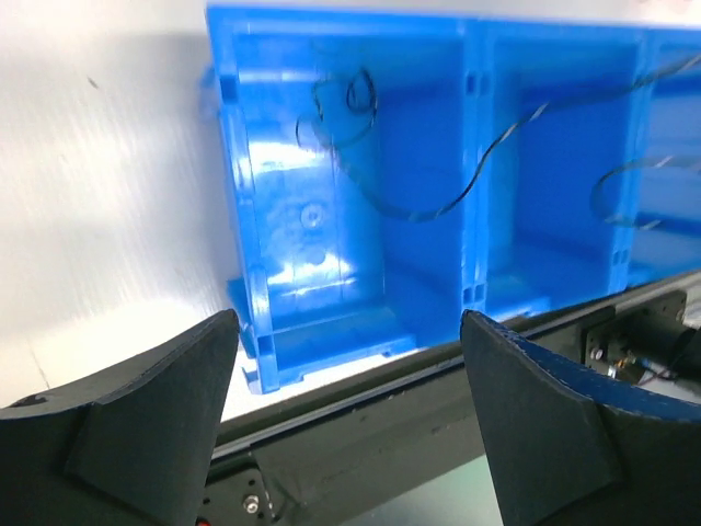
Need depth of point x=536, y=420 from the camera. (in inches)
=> Roughly 3.5 in
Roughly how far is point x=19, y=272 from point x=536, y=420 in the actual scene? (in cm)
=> Roughly 32.1 cm
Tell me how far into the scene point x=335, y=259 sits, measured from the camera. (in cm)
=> Roughly 36.6 cm
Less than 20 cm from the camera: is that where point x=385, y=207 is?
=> Nope
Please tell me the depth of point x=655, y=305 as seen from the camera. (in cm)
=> Roughly 57.3 cm
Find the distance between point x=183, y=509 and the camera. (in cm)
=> Roughly 10.3 cm
